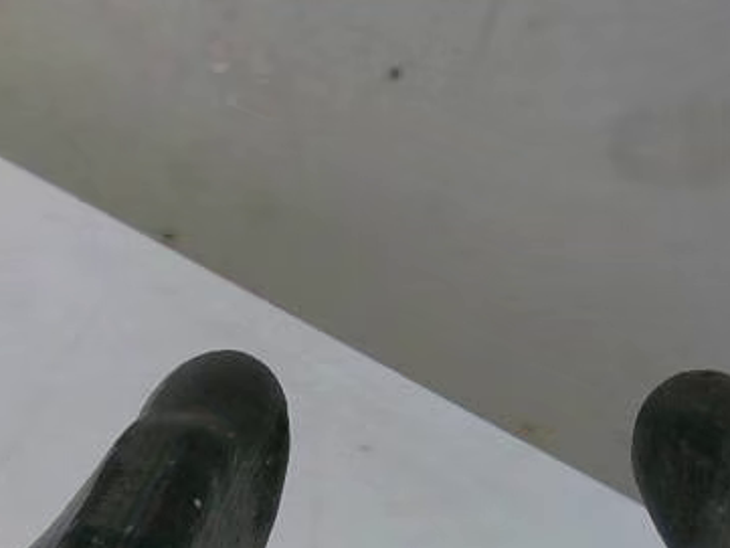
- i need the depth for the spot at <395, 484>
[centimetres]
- 30.9 centimetres
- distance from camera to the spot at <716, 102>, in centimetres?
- 39.5 centimetres
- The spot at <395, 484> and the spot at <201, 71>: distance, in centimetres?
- 42.5 centimetres
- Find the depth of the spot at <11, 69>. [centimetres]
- 84.7 centimetres
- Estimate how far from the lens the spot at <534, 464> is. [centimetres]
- 33.9 centimetres
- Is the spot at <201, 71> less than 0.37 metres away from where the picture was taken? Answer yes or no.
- no
